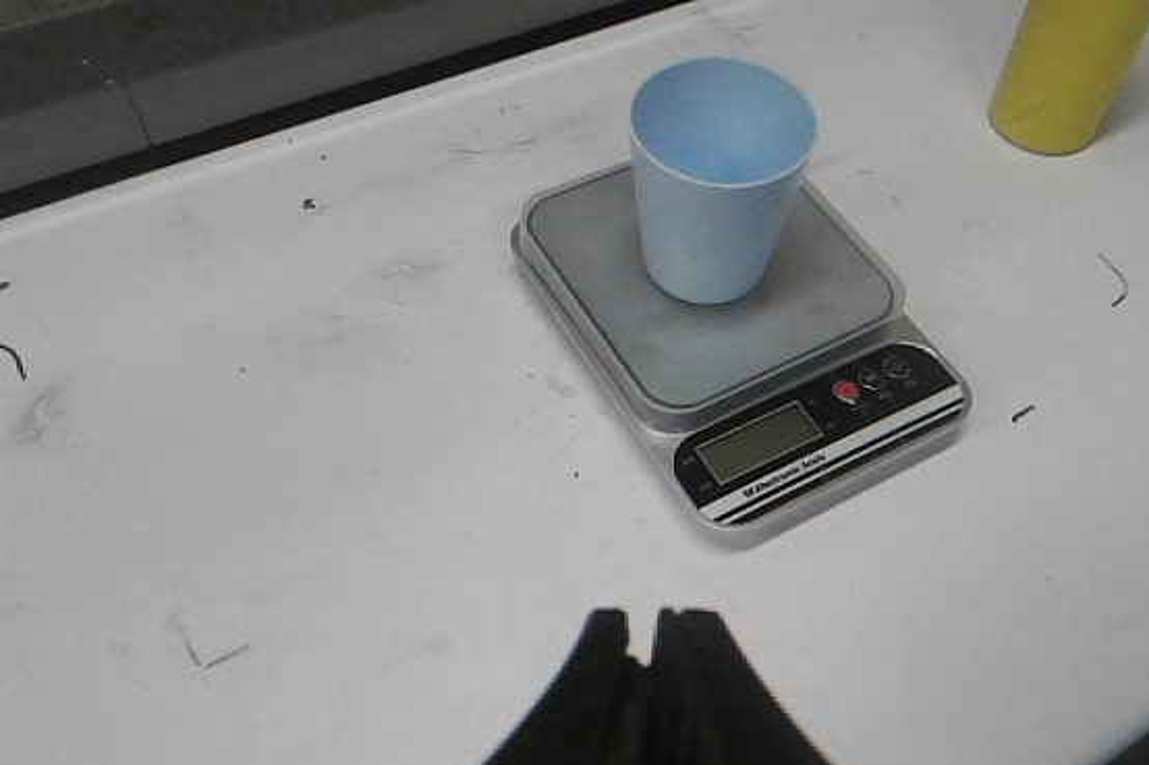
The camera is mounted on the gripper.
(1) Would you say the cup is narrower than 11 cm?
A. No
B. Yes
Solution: B.
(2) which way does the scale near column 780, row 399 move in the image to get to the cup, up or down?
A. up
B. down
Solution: A.
